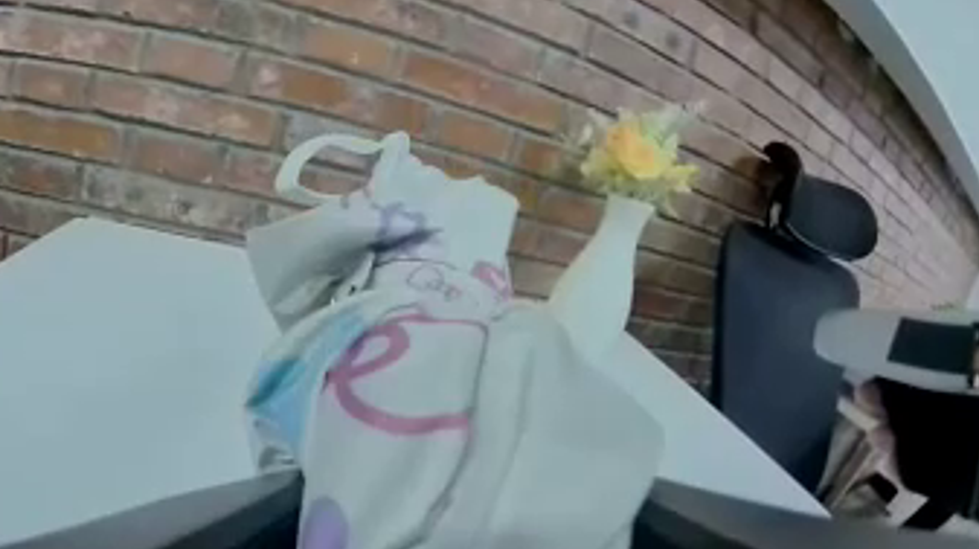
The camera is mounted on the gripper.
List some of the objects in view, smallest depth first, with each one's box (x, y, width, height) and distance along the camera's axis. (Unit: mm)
1. yellow flower: [604, 122, 64, 58], 424 mm
2. white vase: [549, 195, 105, 165], 519 mm
3. black office chair: [712, 142, 165, 349], 632 mm

